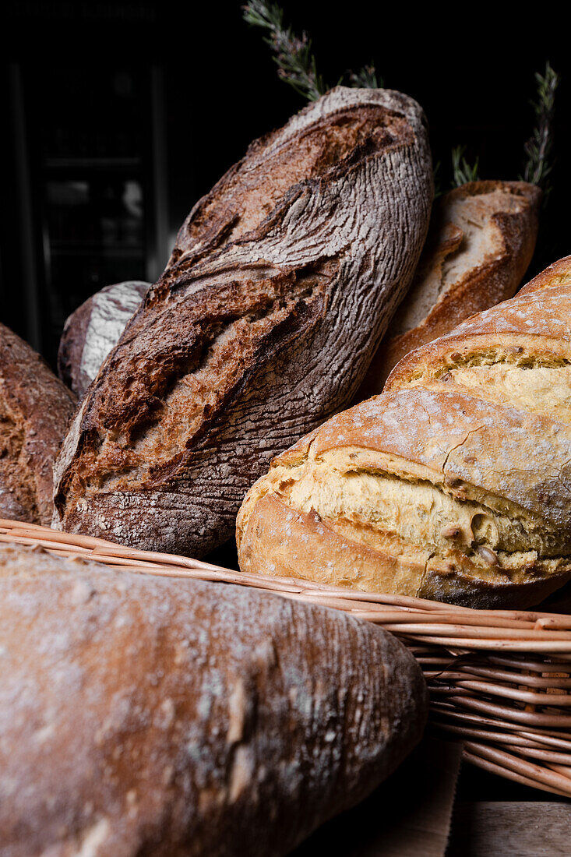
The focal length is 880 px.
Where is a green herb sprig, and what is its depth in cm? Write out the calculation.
Pixel: (541, 131)
Endpoints: (544, 193), (548, 61)
Size in the image = √((548 − 544)² + (193 − 61)²) = 132 px
Actual size ≈ 8.7 cm
Depth = focal length × actual size / size in the image = 880 × 8.7 / 132 = 58.0 cm
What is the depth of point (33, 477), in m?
0.459
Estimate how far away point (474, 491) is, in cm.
35.4
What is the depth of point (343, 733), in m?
0.287
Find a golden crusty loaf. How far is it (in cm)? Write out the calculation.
Pixel: (253, 323)
Endpoints: (105, 536), (410, 100)
Size in the image = √((410 − 105)² + (536 − 100)²) = 532 px
Actual size ≈ 26.5 cm
Depth = focal length × actual size / size in the image = 880 × 26.5 / 532 = 43.8 cm
